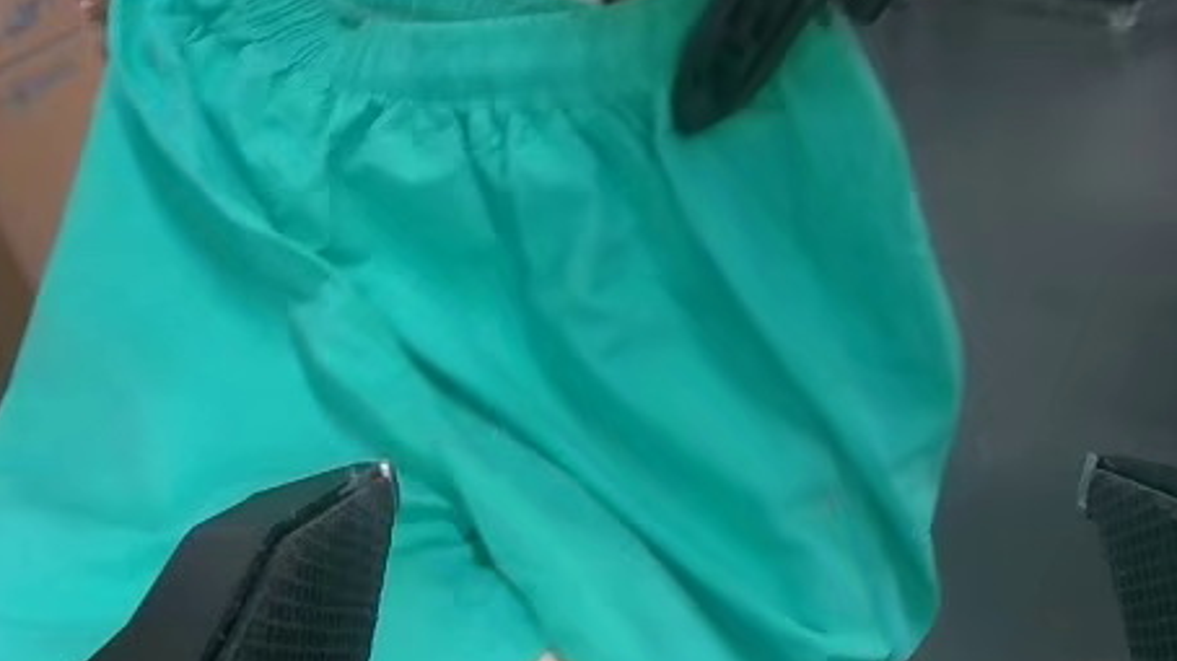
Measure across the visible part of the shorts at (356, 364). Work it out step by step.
Real size: about 34.5 cm
Opposite edges: (37, 298), (940, 487)
Apparent size = sqrt((940 - 37)^2 + (487 - 298)^2) = 923 px
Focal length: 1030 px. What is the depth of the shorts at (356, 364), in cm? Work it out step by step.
Distance from the camera = focal length * real size / apparent size = 1030 * 34.5 / 923 = 38.5 cm
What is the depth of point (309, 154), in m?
0.369
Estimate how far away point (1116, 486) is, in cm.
10.2
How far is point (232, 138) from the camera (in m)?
0.365
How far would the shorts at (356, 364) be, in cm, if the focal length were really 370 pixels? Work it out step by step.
Distance from the camera = focal length * real size / apparent size = 370 * 34.5 / 923 = 13.8 cm
